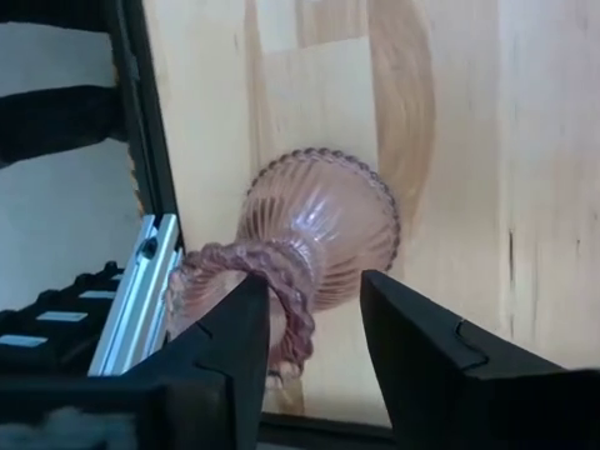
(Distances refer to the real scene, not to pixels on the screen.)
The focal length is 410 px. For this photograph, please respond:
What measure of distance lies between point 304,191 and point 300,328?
5.5 centimetres

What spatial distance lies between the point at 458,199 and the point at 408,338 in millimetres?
93

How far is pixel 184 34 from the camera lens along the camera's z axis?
0.564 feet

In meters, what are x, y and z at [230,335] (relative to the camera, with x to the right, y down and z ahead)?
(-0.012, 0.019, 0.070)

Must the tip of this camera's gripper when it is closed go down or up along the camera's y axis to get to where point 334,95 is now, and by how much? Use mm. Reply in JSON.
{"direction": "up", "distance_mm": 69}

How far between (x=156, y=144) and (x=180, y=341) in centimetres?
14.2

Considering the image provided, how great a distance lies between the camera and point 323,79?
0.160 metres

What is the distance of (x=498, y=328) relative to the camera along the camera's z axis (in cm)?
16.3

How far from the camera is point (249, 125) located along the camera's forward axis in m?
0.173

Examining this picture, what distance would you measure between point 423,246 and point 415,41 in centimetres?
7.7

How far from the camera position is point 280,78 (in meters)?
0.165

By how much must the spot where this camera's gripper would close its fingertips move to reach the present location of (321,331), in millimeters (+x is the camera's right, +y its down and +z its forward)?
(4, 31, 79)

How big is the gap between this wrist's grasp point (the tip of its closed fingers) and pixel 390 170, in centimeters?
7.2

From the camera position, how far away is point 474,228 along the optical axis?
6.19 inches

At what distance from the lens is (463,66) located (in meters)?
0.145

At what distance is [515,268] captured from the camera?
0.512ft

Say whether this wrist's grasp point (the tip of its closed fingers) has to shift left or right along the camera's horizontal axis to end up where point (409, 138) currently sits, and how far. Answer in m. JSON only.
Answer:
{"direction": "right", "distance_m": 0.035}

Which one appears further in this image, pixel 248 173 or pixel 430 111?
pixel 248 173

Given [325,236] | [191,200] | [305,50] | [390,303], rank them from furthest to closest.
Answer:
[191,200] > [305,50] > [325,236] > [390,303]

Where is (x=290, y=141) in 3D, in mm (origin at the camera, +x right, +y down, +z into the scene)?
(-4, -35, 170)

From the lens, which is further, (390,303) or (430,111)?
(430,111)

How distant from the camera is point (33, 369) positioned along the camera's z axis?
25.8 centimetres

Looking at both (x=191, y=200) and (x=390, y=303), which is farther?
(x=191, y=200)

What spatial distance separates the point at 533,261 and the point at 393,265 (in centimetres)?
5.1

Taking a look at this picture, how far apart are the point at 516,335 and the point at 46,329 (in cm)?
31.3

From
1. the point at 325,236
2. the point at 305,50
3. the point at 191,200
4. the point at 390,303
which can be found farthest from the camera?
the point at 191,200

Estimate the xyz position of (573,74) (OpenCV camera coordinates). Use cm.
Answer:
(9.0, -5.0, 13.7)
